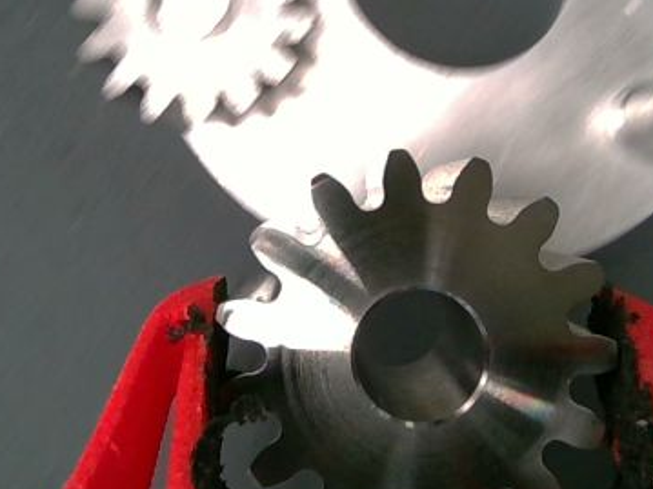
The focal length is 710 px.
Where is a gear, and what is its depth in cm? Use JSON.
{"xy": [424, 348], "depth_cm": 8.6}
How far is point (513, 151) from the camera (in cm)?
15.5
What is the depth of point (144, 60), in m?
0.14
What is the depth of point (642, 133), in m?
0.14
